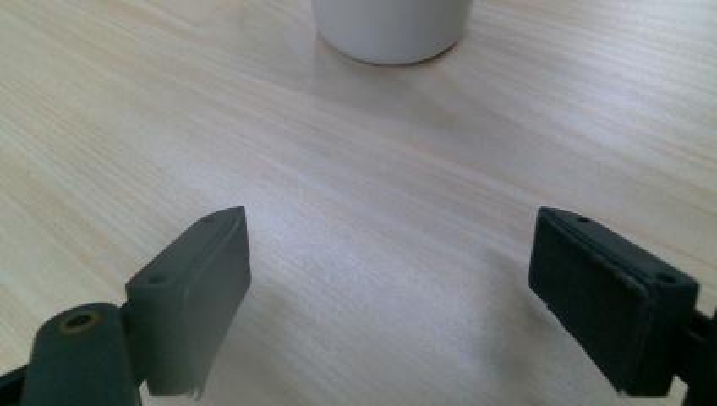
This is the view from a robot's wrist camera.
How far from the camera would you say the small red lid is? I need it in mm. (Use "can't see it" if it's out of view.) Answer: can't see it
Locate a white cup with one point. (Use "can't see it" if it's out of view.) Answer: [389, 29]
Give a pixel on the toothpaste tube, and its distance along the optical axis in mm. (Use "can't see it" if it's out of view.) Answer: can't see it
